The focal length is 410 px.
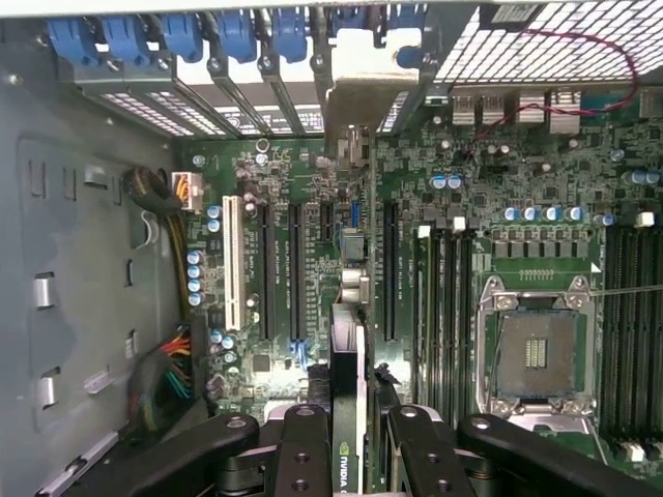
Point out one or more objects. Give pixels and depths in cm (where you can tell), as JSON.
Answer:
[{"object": "empty CPU socket", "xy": [540, 358], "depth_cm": 26.8}, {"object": "gpu", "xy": [349, 362]}]

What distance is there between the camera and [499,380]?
0.881ft

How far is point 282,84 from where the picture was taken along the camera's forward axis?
17.1 cm

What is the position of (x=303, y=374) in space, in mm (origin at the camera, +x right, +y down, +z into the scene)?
(-19, 82, 275)

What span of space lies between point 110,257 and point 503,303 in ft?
0.758

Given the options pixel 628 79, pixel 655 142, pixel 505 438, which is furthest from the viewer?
pixel 655 142

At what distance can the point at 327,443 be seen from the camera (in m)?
0.091

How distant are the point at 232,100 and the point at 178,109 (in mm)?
30

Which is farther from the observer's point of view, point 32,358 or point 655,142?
point 655,142

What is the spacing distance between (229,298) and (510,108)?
21.0 cm

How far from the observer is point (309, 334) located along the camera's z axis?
0.895 feet

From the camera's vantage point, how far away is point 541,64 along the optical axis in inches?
7.81

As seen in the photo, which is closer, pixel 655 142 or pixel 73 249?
pixel 73 249

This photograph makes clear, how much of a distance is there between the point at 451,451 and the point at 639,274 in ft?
0.814

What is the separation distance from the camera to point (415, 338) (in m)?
0.269

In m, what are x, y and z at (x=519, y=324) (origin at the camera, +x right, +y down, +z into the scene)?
(0.124, 0.047, 0.266)

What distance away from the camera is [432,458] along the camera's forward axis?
8.4 cm

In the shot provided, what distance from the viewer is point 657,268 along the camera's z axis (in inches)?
10.18
